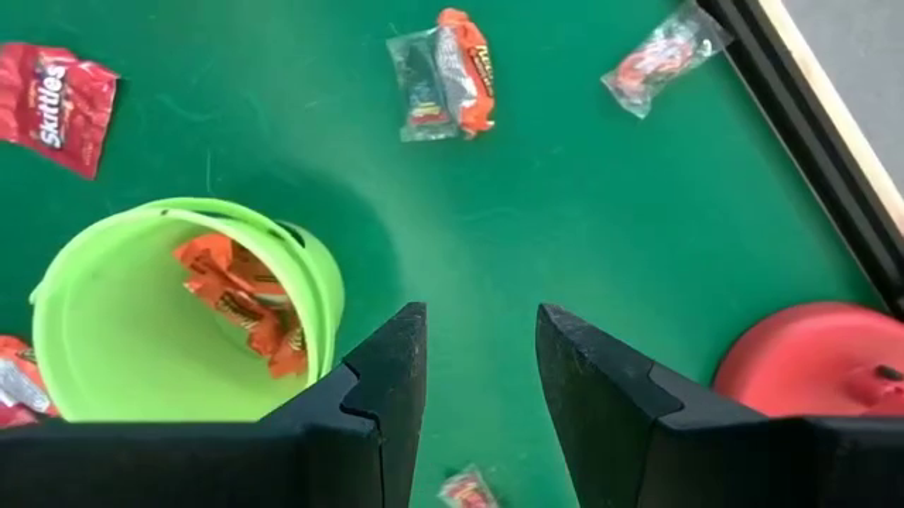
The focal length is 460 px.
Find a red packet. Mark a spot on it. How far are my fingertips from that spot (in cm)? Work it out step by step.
Where the fingertips would meet: at (494, 330), depth ≈ 10.9 cm
Red packet: at (58, 89), depth ≈ 31.3 cm
Ahead = object depth − fingertip depth = 31.3 − 10.9 = 20.4 cm
Right of the fingertips ≈ -28.0 cm
Down from the fingertips ≈ -13.0 cm
Total distance = √(ahead² + right² + down²) = √(20.4² + (-28.0)² + (-13.0)²) = 37.0 cm
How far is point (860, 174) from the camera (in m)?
0.295
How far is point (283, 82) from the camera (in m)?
0.316
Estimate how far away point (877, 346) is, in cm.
29.8
